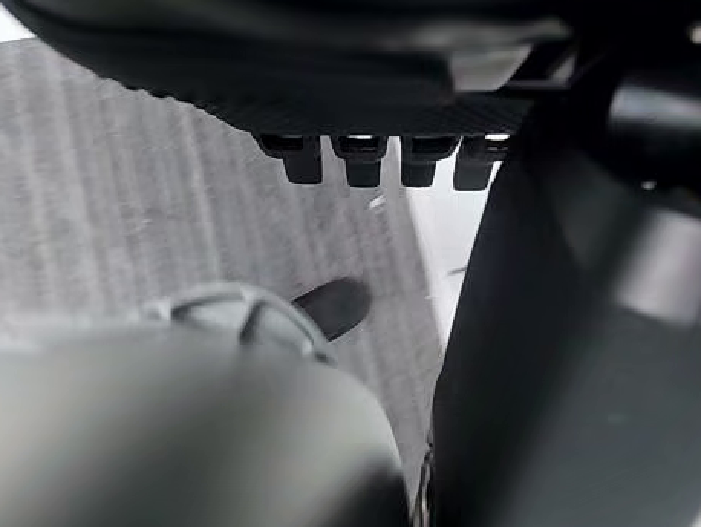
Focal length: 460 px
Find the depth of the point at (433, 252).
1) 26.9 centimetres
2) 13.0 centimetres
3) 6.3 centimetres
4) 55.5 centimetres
4) 55.5 centimetres
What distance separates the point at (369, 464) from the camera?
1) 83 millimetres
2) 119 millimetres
1) 83 millimetres
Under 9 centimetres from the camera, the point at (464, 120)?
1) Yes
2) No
1) Yes
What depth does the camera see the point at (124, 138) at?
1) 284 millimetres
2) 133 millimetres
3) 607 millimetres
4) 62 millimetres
3) 607 millimetres
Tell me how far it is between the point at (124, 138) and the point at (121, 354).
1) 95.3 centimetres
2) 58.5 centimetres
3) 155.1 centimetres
2) 58.5 centimetres
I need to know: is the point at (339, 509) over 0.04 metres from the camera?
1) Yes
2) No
1) Yes
